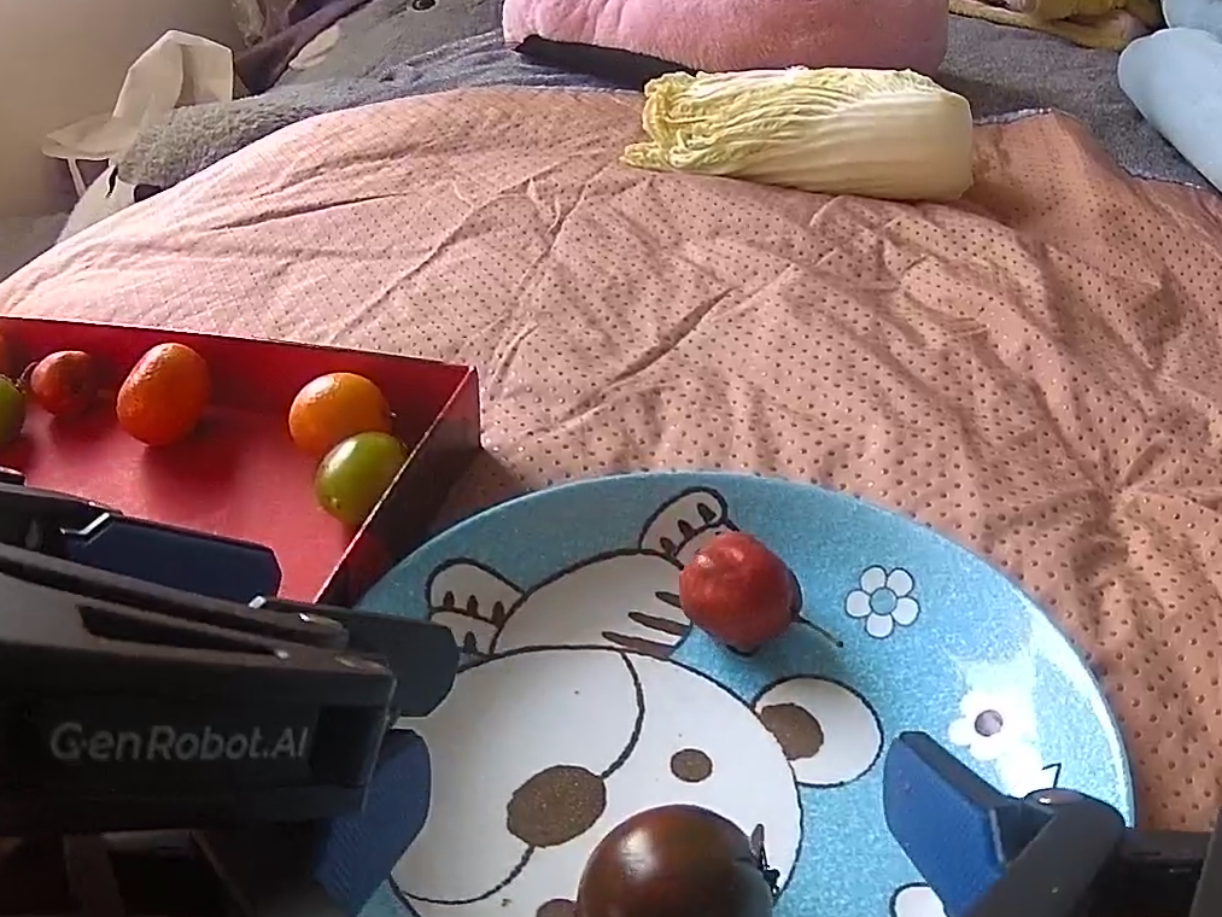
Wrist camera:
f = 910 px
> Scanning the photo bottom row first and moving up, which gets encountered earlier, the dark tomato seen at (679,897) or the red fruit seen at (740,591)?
the dark tomato
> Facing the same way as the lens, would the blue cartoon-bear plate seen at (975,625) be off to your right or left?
right
